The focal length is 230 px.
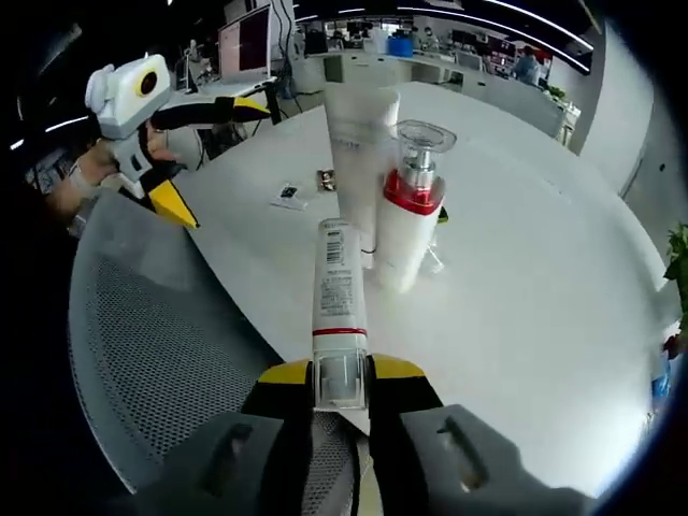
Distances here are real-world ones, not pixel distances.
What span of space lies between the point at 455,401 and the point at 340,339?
0.154 metres

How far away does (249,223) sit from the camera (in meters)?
0.310

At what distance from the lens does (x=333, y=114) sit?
13.6 centimetres

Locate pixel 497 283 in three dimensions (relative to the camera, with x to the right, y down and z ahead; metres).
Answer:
(0.188, 0.032, 0.227)

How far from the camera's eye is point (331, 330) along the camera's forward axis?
109 millimetres

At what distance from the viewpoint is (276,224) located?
304 mm

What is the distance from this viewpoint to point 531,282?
0.220m

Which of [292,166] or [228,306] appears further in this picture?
[292,166]

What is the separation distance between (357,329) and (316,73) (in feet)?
12.693

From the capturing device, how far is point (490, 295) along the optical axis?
8.63 inches

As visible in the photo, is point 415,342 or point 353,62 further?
point 353,62

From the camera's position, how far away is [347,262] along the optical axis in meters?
0.132

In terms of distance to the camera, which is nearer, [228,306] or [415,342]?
[415,342]

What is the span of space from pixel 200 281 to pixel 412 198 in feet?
0.915

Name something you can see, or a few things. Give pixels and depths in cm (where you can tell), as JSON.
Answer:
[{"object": "tall white tube", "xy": [360, 140], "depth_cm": 13.8}, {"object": "grey mesh chair", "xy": [161, 324]}, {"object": "white pump bottle", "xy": [412, 210], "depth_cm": 13.7}]

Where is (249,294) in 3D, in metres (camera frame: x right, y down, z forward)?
(-0.106, 0.043, 0.244)

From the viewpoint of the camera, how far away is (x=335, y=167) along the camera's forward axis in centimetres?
17.0

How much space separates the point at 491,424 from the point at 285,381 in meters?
0.213
